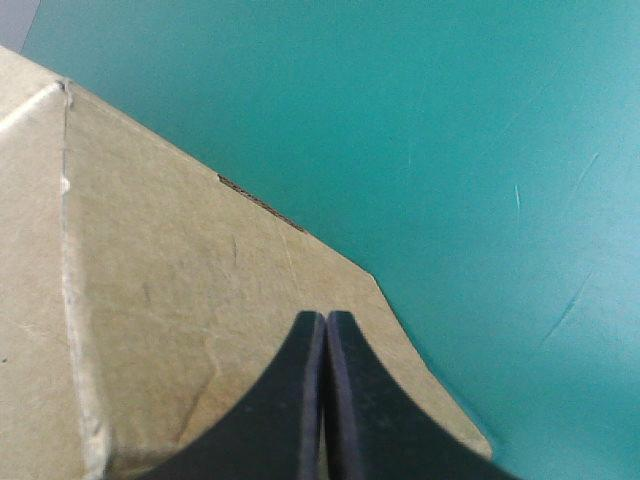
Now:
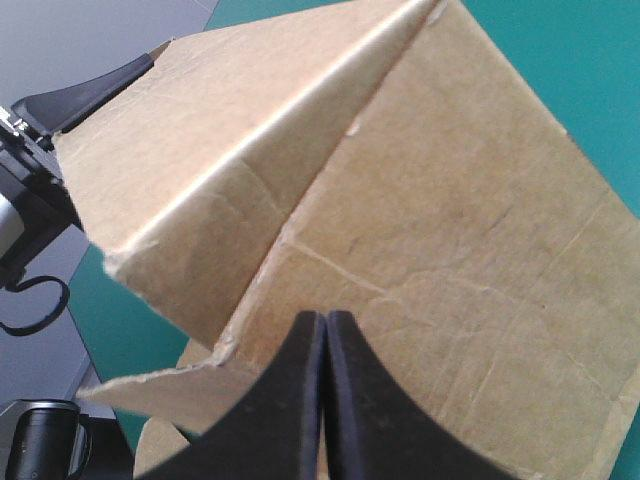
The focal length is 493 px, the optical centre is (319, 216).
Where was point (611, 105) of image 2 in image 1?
[357, 35]
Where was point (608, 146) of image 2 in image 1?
[354, 73]
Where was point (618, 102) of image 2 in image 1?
[362, 31]
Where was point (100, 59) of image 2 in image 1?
out of view
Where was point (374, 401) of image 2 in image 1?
on the gripper
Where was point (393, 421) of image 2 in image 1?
on the gripper
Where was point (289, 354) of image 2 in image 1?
on the gripper
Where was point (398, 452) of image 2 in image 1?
on the gripper
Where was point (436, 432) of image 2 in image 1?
on the gripper
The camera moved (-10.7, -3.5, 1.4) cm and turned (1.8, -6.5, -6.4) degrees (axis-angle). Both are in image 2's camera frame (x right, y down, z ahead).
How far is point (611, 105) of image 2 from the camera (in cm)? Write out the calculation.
Match in image 1: (357, 35)
Lens distortion: small
Corrected for the turn = (357, 35) rotated by (-1.8, 6.5, 6.4) degrees = (433, 58)
Parallax in x = 433 − 611 = -178 px
Pixels from centre = 433 − 319 = 114 px
Depth = (focal length × move right − pixels from centre × move ahead) ÷ parallax = (493 × (-10.7) − 114 × 1.4) ÷ (-178) = (-5275.1 − 159.6) ÷ (-178) = -5434.7 ÷ (-178) = 30.5 cm
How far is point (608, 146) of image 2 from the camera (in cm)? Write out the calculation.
Match in image 1: (354, 73)
Lens distortion: small
Corrected for the turn = (354, 73) rotated by (-1.8, 6.5, 6.4) degrees = (425, 95)
Parallax in x = 425 − 608 = -183 px
Pixels from centre = 425 − 319 = 106 px
Depth = (focal length × move right − pixels from centre × move ahead) ÷ parallax = (493 × (-10.7) − 106 × 1.4) ÷ (-183) = (-5275.1 − 148.4) ÷ (-183) = -5423.5 ÷ (-183) = 29.6 cm
